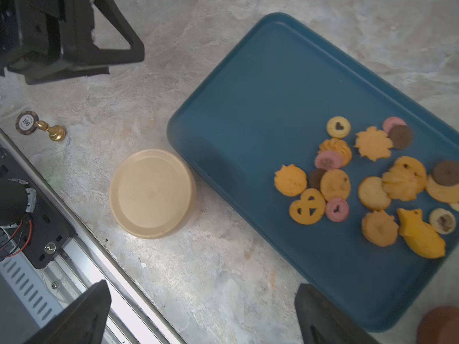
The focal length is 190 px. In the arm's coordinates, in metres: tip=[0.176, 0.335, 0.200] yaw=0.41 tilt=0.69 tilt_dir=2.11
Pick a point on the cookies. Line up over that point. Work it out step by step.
Cookies: pixel (404, 179)
Going straight down, the gripper lands at: (215, 249)
Offset right in the picture ≈ 0.239 m
Offset up in the picture ≈ 0.088 m
Picture right, in the arm's axes = (cos(yaw), sin(yaw)) = (cos(0.41), sin(0.41)) = (0.917, 0.399)
Picture up, in the arm's axes = (-sin(yaw), cos(yaw)) = (-0.399, 0.917)
Move = offset right · picture right + offset up · picture up = 0.239 · (0.917, 0.399) + 0.088 · (-0.399, 0.917) = (0.184, 0.176) m
Target = tip + move = (0.176, 0.335) + (0.184, 0.176) = (0.360, 0.511) m
Distance to move = √(0.184² + 0.176²) = 0.255 m
Lined up already (within 0.02 m)? 0.255 ≥ 0.02, so no
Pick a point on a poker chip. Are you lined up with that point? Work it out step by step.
Poker chip: pixel (27, 123)
Going straight down, the gripper lands at: (215, 249)
Offset right in the picture ≈ -0.323 m
Offset up in the picture ≈ 0.188 m
Picture right, in the arm's axes = (cos(yaw), sin(yaw)) = (cos(0.41), sin(0.41)) = (0.917, 0.399)
Picture up, in the arm's axes = (-sin(yaw), cos(yaw)) = (-0.399, 0.917)
Move = offset right · picture right + offset up · picture up = -0.323 · (0.917, 0.399) + 0.188 · (-0.399, 0.917) = (-0.371, 0.044) m
Target = tip + move = (0.176, 0.335) + (-0.371, 0.044) = (-0.195, 0.379) m
Distance to move = √((-0.371)² + 0.044²) = 0.374 m
Lined up (within 0.02 m)? 0.374 ≥ 0.02, so no
